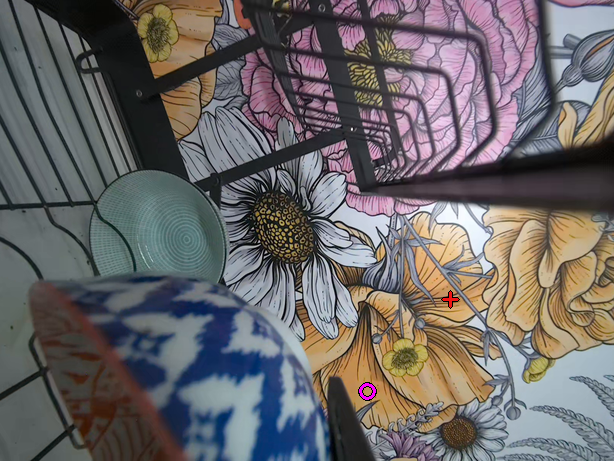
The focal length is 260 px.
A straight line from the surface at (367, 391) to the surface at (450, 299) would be 7.0 inches long.
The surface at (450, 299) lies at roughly 14.0 inches from the camera.
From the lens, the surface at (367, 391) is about 15.1 inches away.
